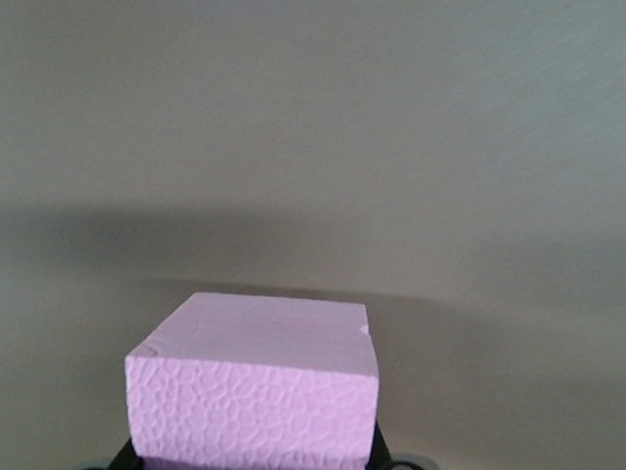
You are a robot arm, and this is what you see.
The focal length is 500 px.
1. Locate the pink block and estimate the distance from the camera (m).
(252, 397), 0.12 meters
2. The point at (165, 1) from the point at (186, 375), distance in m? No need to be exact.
About 0.16 meters.
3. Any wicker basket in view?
No.
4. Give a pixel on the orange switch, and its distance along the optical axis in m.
I can't see the orange switch here.
